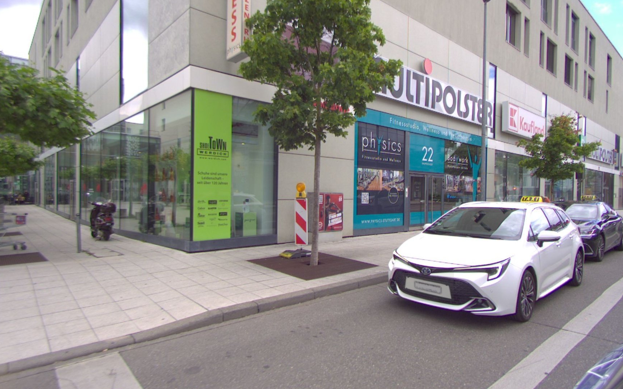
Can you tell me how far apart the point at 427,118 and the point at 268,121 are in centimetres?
921

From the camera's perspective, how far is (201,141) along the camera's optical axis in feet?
27.0

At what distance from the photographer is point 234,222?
30.7 ft

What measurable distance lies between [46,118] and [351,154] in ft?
25.9

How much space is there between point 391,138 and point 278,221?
558 cm

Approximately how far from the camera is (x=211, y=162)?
842 centimetres

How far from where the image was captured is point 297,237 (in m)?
8.23

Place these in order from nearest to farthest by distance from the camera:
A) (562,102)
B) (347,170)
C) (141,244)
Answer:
1. (141,244)
2. (347,170)
3. (562,102)

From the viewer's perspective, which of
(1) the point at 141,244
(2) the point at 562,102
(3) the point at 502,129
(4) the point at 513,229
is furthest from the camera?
(2) the point at 562,102

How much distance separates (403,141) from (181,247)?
28.2 feet

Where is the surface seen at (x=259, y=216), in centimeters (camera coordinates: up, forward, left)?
(-57, 980, 144)

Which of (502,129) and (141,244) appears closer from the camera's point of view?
(141,244)

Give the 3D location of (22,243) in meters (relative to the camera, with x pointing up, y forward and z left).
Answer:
(-1.35, 10.18, 8.20)

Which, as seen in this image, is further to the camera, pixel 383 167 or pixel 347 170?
pixel 383 167

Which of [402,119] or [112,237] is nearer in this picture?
[112,237]

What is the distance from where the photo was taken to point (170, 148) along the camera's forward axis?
11.1 m

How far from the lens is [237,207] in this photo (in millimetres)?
9715

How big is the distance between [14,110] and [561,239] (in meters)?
9.77

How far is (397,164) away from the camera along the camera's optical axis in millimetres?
13122

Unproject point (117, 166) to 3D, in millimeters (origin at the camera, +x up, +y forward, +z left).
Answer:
(1665, 21836, 11802)

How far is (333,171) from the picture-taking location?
1100cm

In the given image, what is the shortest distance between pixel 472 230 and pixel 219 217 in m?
5.62

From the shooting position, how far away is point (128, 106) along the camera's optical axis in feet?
37.9
